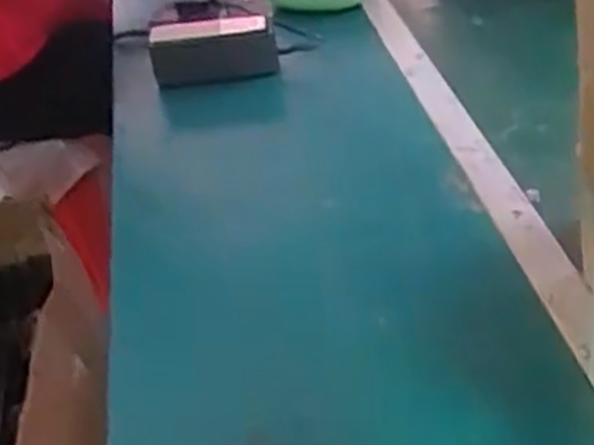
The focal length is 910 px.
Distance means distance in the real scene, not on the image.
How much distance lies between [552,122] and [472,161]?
0.119 m

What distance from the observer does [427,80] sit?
0.932m

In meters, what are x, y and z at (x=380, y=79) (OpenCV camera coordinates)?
(0.081, -0.138, 0.879)

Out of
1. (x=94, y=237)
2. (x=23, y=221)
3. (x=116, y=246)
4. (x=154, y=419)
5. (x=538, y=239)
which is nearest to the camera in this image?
(x=154, y=419)

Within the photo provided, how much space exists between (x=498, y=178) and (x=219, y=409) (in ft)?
1.022

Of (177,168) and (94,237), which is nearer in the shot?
(177,168)

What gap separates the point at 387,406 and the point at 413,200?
212 millimetres

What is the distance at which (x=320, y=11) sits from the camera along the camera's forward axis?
1.069 m

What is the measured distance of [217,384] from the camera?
2.004ft

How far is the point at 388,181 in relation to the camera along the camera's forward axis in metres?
0.747

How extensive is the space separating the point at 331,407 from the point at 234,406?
6.3 centimetres

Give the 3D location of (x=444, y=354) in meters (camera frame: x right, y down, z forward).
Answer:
(0.099, 0.089, 0.603)

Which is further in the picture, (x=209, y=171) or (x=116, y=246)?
(x=209, y=171)

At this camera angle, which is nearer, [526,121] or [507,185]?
[507,185]

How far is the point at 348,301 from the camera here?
0.662m

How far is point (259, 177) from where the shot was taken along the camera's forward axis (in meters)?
0.804

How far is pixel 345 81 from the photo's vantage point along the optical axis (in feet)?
2.899

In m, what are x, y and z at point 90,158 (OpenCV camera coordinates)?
(-0.292, -0.090, 1.373)

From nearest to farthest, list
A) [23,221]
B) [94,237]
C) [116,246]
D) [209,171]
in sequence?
[116,246], [209,171], [23,221], [94,237]

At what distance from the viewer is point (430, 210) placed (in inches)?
28.39

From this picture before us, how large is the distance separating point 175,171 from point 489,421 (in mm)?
415

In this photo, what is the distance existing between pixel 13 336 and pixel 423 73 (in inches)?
22.31

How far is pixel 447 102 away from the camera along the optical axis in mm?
867
